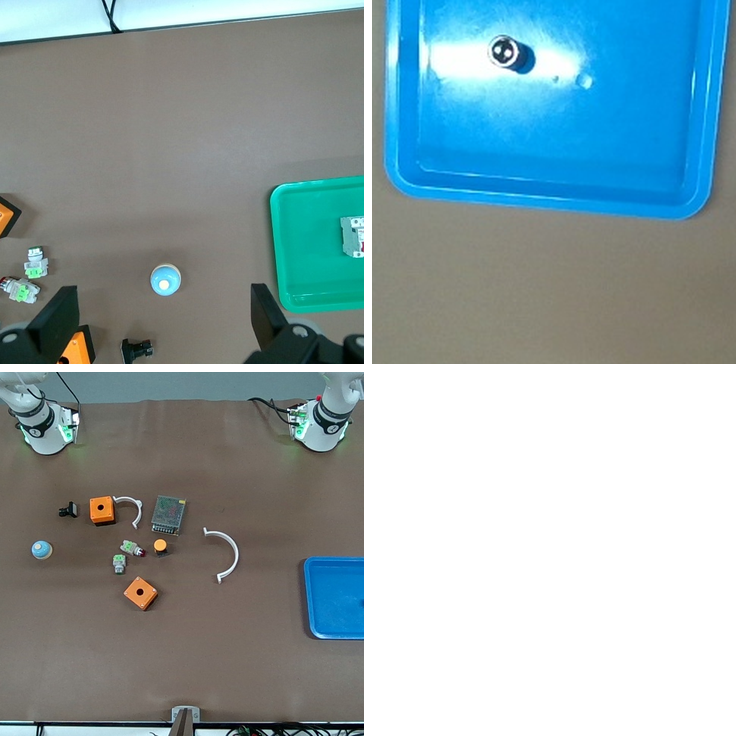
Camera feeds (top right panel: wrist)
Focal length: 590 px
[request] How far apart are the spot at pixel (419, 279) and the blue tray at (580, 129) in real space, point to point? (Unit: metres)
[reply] roughly 0.242 metres
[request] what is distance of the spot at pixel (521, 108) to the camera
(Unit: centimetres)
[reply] roughly 62.3 centimetres
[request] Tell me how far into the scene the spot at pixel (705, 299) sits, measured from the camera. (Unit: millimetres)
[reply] roughly 616 millimetres
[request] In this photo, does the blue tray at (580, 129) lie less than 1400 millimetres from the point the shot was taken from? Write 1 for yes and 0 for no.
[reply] 1
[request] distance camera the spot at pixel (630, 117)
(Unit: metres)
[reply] roughly 0.607 metres
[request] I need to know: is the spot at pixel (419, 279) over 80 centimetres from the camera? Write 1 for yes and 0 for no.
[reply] 0
